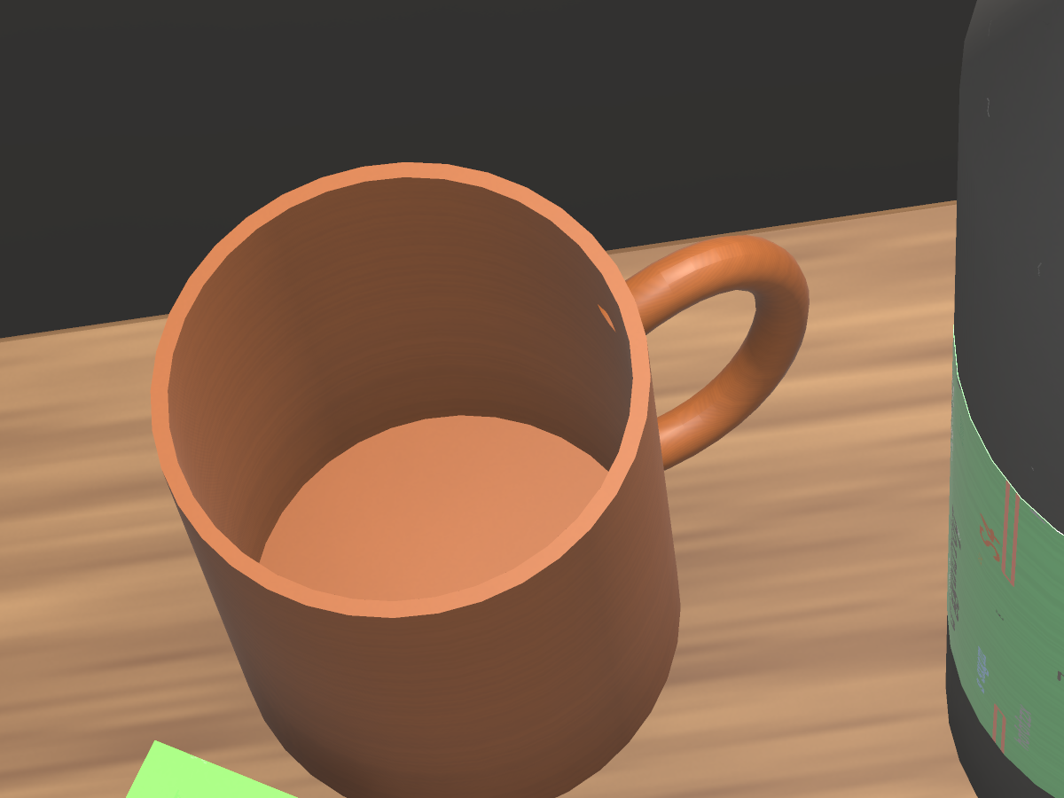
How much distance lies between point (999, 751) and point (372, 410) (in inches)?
5.71

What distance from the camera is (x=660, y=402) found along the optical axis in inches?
32.24

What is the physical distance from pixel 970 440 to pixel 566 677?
11.8 centimetres

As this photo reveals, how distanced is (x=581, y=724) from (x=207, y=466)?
8.3 centimetres

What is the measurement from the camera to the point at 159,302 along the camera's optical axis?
129.3cm

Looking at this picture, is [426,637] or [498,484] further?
[498,484]

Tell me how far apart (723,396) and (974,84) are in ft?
0.703

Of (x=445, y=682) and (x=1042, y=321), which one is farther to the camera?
(x=445, y=682)

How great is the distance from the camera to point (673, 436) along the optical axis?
2.572ft

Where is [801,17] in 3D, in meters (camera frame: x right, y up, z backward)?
(0.077, 0.109, -1.182)

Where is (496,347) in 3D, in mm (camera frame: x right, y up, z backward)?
(-7, 10, -785)

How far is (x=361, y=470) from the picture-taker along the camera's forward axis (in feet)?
2.669

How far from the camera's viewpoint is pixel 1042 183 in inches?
22.05

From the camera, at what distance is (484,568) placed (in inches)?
31.60

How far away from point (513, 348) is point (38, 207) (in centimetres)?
47.0

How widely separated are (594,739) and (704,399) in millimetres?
68

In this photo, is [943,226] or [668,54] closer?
[943,226]

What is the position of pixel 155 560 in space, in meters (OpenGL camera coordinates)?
(-0.074, -0.032, -0.813)

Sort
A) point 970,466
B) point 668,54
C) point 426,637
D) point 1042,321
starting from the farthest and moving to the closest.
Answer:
point 668,54
point 426,637
point 970,466
point 1042,321

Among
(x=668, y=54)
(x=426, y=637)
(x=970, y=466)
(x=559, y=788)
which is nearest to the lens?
(x=970, y=466)

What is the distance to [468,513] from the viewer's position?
808 mm

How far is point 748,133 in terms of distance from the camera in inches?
48.82

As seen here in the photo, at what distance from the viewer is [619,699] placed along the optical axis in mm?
767
